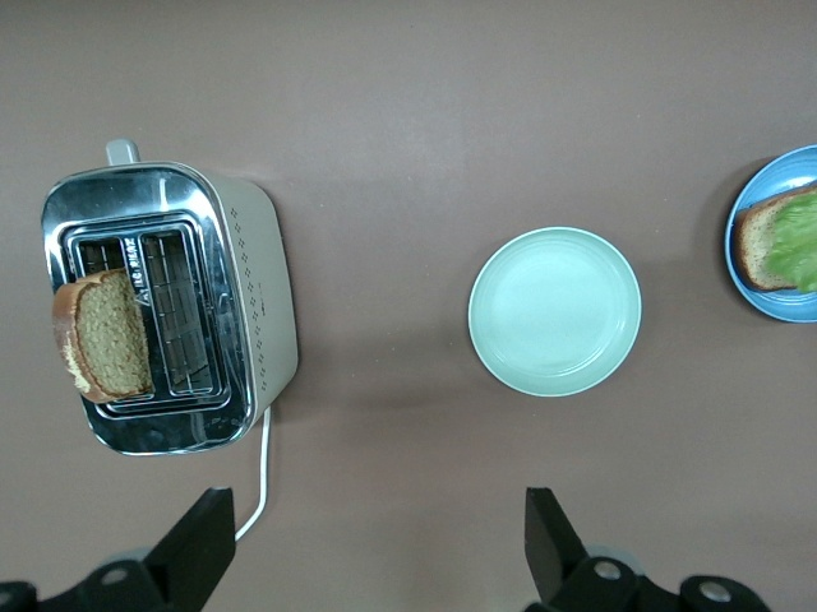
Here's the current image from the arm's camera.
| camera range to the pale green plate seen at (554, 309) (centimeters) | 58.5 |
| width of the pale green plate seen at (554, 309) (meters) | 0.197 |
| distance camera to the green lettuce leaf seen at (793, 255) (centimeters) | 53.6 |
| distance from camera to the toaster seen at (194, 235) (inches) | 15.7 |
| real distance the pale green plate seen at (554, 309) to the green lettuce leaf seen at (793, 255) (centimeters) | 26.0 |
